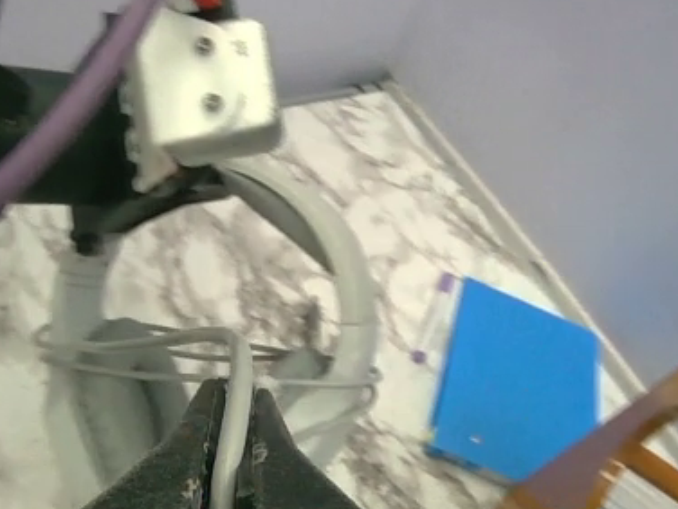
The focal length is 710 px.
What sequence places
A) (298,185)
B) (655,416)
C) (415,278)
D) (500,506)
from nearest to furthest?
(298,185), (655,416), (500,506), (415,278)

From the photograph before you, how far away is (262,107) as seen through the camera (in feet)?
0.78

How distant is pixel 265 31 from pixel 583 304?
482mm

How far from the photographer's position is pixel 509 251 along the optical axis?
0.84 m

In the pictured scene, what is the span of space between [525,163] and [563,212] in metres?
0.07

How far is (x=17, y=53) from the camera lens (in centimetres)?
69.1

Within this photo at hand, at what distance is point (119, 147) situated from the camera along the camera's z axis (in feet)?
0.94

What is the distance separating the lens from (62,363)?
1.174 feet

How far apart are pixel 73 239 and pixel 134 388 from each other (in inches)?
3.45

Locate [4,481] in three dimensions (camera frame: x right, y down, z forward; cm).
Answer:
(-25.8, 17.4, 51.2)

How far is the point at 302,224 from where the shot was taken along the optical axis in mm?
356

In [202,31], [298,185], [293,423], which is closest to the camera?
[202,31]

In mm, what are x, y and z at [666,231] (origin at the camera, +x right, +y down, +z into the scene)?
(316, -20, 718)

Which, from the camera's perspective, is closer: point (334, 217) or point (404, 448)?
point (334, 217)

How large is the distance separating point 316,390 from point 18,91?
191 mm

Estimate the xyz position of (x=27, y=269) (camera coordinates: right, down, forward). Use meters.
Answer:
(-0.289, 0.014, 0.634)

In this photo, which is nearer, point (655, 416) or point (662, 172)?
point (655, 416)

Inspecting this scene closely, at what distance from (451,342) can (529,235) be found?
8.50 inches

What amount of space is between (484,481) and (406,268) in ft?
0.79

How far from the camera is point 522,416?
2.226ft

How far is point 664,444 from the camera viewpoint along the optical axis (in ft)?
2.41

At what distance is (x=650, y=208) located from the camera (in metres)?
0.73

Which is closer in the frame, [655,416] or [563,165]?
[655,416]
